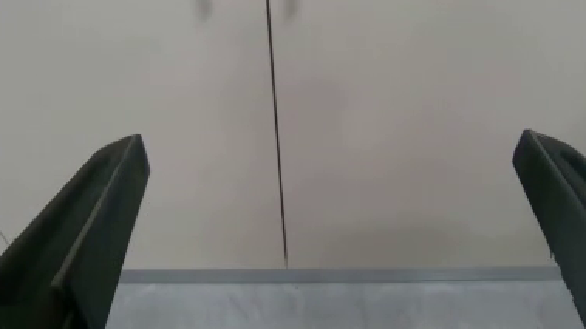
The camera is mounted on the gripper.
The camera is separated from the double cupboard doors at (266, 71) by fifty centimetres.
The point at (334, 195) sits sixty-three centimetres from the camera.
The estimated depth of the point at (566, 82) from the camera is fifty-two centimetres.
